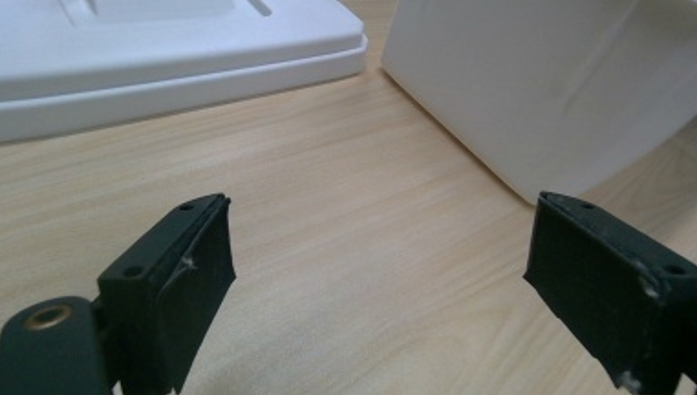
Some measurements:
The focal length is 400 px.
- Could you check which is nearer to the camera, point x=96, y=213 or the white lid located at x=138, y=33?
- point x=96, y=213
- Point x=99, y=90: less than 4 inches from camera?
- no
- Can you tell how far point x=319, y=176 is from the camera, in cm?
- roughly 24.0 centimetres
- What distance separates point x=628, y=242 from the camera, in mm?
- roughly 75 millimetres
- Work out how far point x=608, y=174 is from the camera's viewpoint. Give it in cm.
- roughly 23.6 centimetres
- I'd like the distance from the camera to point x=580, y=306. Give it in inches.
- roughly 3.3 inches
